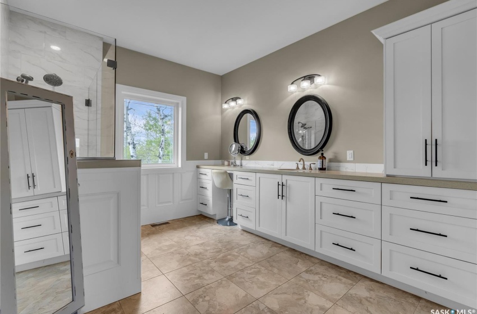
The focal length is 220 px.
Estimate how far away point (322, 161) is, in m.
2.744
